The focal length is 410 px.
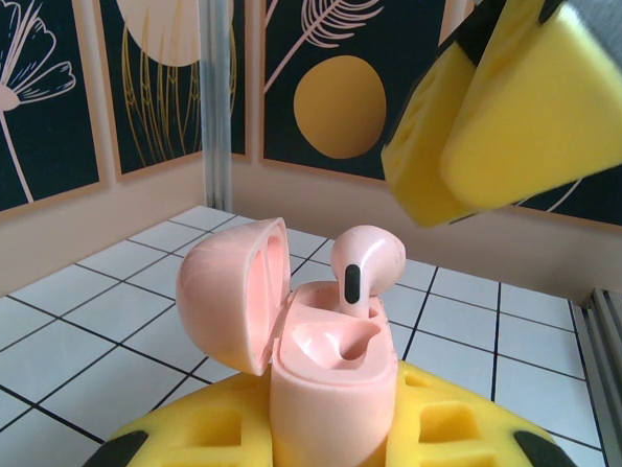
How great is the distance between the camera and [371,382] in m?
0.059

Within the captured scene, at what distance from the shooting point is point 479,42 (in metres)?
0.131

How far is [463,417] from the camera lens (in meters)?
0.069

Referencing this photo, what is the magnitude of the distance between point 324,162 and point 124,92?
1.175 ft

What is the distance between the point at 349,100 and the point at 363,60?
71 millimetres

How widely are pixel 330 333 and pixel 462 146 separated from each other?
48 millimetres

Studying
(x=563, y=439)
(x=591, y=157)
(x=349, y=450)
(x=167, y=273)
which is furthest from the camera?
(x=167, y=273)

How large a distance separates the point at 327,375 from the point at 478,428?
0.026 metres

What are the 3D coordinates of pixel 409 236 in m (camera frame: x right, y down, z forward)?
(0.183, 0.006, 0.770)

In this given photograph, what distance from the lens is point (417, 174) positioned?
111mm

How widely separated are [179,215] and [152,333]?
14.46 inches

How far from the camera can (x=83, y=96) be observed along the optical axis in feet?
1.908

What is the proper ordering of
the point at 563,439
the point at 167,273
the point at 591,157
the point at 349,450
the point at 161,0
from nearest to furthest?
the point at 349,450 < the point at 591,157 < the point at 563,439 < the point at 167,273 < the point at 161,0

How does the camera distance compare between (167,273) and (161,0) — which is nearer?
(167,273)

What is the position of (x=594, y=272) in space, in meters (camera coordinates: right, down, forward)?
(0.459, 0.063, 0.658)

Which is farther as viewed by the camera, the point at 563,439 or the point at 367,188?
the point at 367,188

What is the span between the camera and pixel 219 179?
34.69 inches

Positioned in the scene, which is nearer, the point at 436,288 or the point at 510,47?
the point at 510,47

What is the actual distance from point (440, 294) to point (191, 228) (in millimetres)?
453

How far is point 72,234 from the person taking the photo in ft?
2.015

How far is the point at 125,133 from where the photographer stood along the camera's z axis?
66.4 centimetres

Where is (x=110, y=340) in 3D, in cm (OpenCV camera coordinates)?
(-23.3, 12.4, 47.8)

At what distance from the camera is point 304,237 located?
0.763 m
